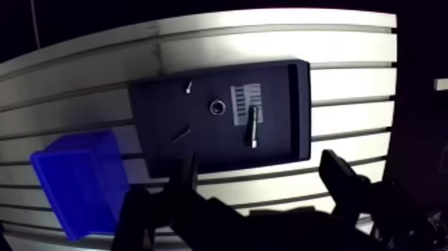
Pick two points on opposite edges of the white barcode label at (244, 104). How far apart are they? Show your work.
Physical size ~ 3.7 cm
Endpoints: (232, 105), (261, 103)
Size in pixels = sqrt((261 - 232)**2 + (105 - 103)**2) = 29 px
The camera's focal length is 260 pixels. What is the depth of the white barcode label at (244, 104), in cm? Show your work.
Depth = focal length * physical size / size in pixels = 260 * 3.7 / 29 = 33.2 cm
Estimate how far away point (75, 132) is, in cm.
33.3
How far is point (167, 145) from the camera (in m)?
0.330
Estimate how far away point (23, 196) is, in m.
0.380
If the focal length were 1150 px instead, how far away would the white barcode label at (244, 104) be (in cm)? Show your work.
Depth = focal length * physical size / size in pixels = 1150 * 3.7 / 29 = 146.7 cm
